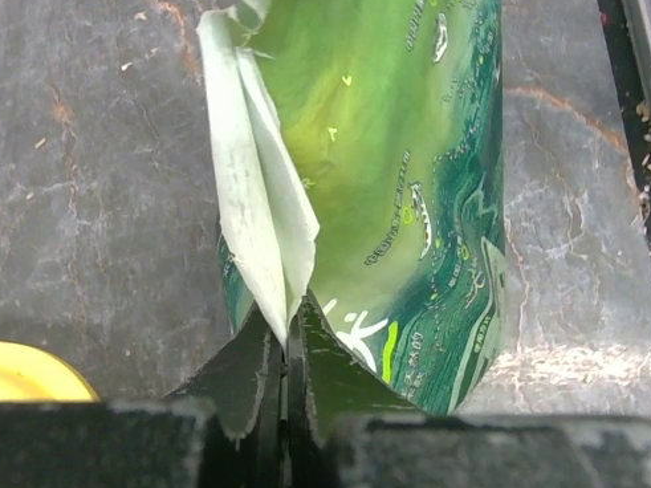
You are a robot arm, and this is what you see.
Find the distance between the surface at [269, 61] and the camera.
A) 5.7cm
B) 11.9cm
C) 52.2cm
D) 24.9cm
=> B
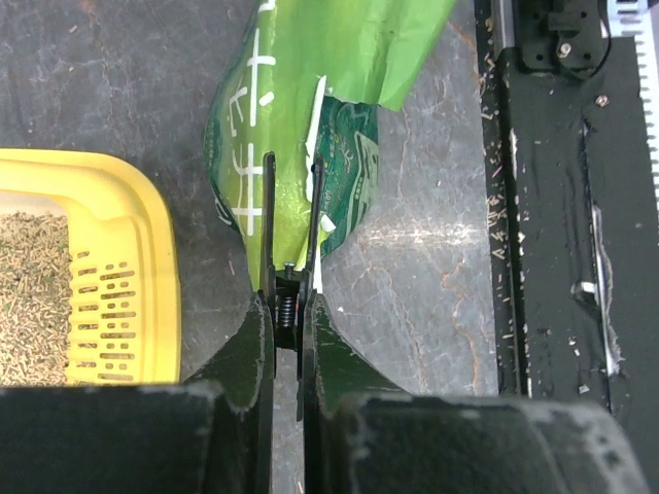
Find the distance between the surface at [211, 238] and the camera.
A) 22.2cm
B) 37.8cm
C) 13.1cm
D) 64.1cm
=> B
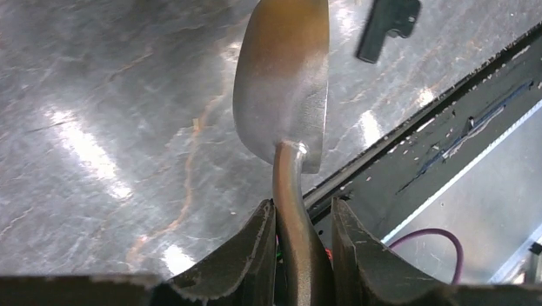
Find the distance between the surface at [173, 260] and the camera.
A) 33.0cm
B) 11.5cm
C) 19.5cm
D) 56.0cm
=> A
